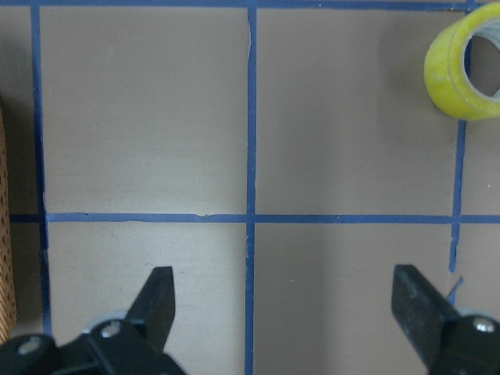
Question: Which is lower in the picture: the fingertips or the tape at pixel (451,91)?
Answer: the fingertips

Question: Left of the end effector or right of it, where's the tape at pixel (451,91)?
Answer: right

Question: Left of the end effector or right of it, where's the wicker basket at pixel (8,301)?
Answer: left

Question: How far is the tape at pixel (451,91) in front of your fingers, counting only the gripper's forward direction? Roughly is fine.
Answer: 24 cm

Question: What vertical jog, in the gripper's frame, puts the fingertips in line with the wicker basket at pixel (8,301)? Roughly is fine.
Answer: down 13 cm

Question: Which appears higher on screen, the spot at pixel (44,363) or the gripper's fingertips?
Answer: the gripper's fingertips

